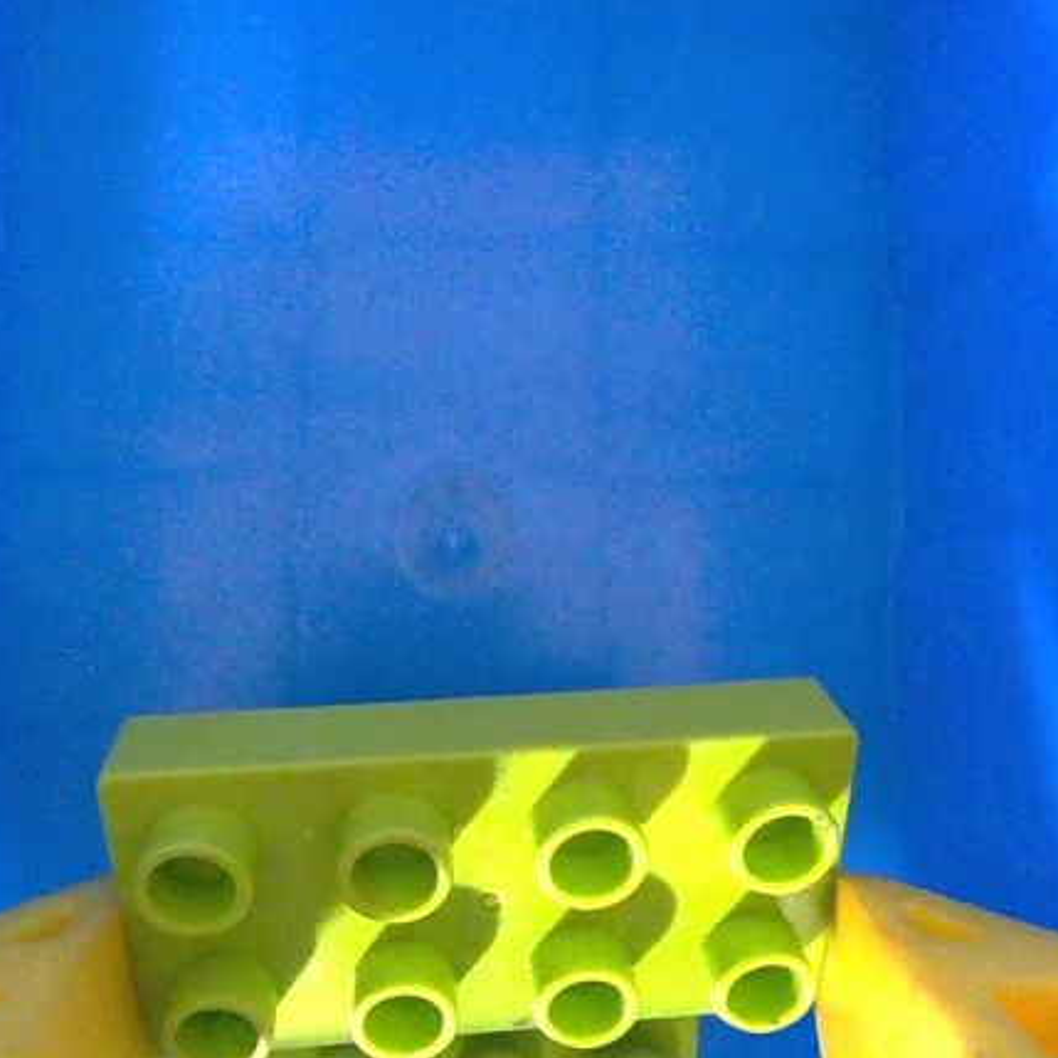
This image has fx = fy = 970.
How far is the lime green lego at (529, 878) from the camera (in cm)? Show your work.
Real size ≈ 6.0 cm
Edge pixels: (125, 901), (836, 861)
Size in the image = √((836 − 125)² + (901 − 861)²) = 712 px
Distance from the camera = focal length × real size ÷ size in the image = 970 × 6.0 ÷ 712 = 8.2 cm
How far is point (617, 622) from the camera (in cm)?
13.5
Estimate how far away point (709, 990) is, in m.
0.091
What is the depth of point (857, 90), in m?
0.142
